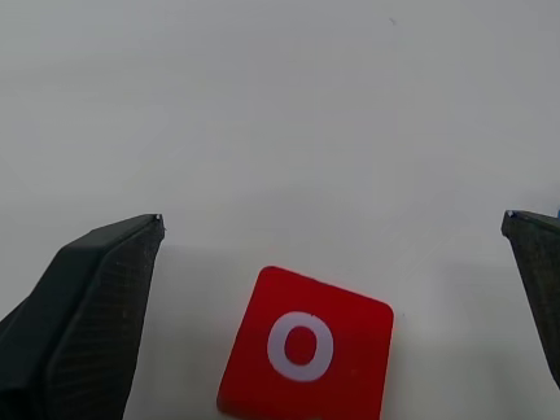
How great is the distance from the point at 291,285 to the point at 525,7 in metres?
0.214

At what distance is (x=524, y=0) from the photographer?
0.824ft

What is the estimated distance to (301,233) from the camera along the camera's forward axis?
0.138 metres

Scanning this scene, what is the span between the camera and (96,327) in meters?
0.070

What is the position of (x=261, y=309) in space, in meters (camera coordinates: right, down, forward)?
(-0.004, 0.021, 0.111)

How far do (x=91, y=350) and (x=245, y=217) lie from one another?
0.072 meters

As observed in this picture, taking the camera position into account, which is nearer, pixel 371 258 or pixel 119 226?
pixel 119 226

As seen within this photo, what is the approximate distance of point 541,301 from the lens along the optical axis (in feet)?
0.298

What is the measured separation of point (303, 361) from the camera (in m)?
0.107

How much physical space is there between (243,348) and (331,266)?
0.121ft

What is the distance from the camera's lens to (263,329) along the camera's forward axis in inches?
4.28

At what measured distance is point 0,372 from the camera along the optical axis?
5.8cm

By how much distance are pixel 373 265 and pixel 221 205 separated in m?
0.043

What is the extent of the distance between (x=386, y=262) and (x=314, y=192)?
2.9 cm

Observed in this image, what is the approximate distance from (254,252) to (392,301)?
3.7cm

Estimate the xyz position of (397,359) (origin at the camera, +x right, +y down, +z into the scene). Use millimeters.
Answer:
(27, 35, 121)

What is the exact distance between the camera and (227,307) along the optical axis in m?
0.118

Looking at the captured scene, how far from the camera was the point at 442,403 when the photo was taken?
11.6 cm

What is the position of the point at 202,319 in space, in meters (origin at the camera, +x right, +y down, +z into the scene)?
(-0.017, 0.024, 0.115)
